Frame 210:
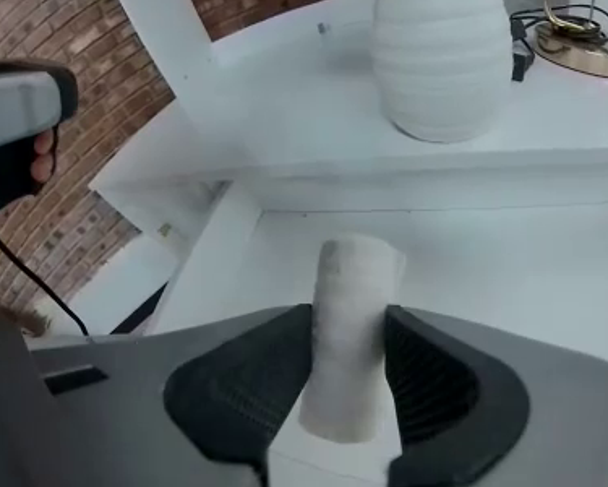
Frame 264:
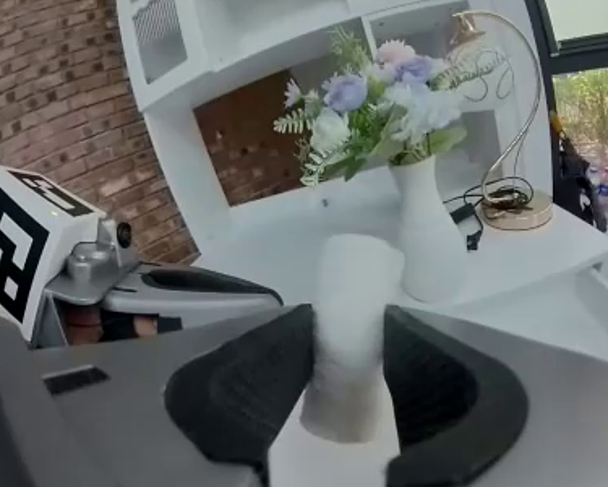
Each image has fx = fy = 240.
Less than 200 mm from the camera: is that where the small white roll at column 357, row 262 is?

yes

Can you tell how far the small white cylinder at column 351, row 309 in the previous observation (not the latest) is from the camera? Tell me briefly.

112 mm, roughly.

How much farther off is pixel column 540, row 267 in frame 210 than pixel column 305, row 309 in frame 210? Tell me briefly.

by 64 mm

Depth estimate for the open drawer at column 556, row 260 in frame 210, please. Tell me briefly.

Its depth is about 174 mm.

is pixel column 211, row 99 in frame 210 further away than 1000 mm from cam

no

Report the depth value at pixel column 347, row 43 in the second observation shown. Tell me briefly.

185 mm or so.

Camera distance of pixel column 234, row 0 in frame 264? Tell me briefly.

It's roughly 601 mm from the lens.

